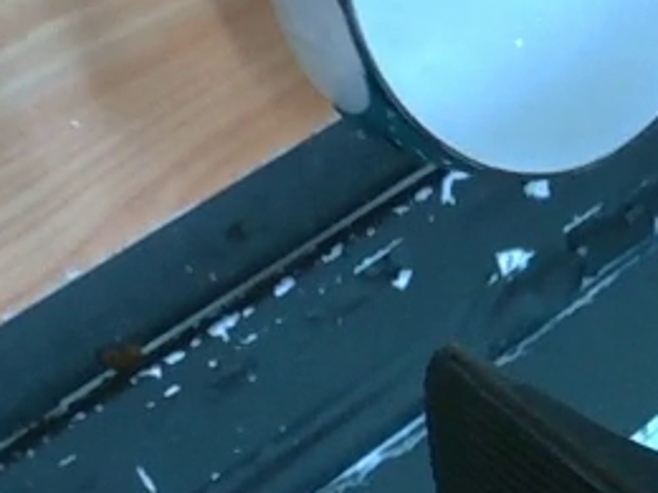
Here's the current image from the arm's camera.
Prompt: Guess how far point <520, 360> is from the lens.
Response: 380 mm

Prompt: What's the additional depth of point <570, 150> compared with point <618, 446>?
Response: 156 mm

Prompt: From the camera, how far is point <59, 46>?
Response: 298 mm

Prompt: Between point <618, 446> and point <59, 46>, how far is it?
Response: 223 mm

Prompt: how far away is point <178, 102> from the camera in this shot
Response: 317 mm

Prompt: Tell me how far into the scene point <186, 357> sits, measured from the camera.
Response: 320 mm

